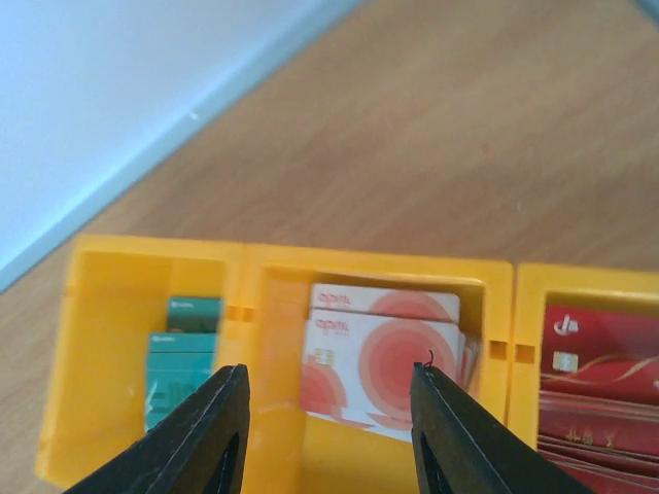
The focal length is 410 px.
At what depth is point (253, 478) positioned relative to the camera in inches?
7.83

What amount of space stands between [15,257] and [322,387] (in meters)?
0.331

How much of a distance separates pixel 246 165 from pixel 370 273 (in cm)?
16.1

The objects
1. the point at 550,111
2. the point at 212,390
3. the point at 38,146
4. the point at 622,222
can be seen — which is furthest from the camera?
the point at 38,146

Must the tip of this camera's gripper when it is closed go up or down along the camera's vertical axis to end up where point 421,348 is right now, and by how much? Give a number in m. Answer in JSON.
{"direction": "down", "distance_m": 0.023}

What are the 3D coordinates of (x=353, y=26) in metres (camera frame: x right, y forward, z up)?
(0.019, 0.288, 0.156)

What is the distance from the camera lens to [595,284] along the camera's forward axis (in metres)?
0.145

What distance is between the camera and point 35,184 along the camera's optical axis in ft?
1.053

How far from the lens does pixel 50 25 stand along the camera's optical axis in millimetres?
230

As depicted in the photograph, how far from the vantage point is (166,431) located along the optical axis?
62 millimetres

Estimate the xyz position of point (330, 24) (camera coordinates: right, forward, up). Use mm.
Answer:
(3, 297, 162)

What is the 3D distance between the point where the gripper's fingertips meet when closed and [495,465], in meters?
0.048

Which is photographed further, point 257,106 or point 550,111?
point 257,106

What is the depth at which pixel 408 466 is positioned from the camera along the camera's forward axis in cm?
23.0

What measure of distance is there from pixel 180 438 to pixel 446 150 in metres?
0.228

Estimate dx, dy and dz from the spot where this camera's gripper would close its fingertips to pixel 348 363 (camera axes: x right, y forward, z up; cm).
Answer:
(1.2, 13.8, -3.5)

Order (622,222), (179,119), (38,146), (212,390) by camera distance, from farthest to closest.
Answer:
(179,119), (38,146), (622,222), (212,390)

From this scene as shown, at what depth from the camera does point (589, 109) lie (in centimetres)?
22.4

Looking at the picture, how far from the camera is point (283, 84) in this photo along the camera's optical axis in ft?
0.987

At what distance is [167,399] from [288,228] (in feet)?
0.468

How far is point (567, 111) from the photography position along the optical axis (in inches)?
8.96

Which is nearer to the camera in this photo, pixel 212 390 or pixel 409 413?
pixel 212 390

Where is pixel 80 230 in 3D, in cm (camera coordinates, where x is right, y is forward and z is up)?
(-21.7, 35.5, 1.2)

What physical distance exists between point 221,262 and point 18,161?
0.209 m

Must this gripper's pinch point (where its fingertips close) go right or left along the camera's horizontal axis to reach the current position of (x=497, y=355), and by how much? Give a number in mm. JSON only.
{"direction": "right", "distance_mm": 65}

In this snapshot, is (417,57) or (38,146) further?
(38,146)

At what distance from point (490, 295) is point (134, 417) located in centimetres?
25.2
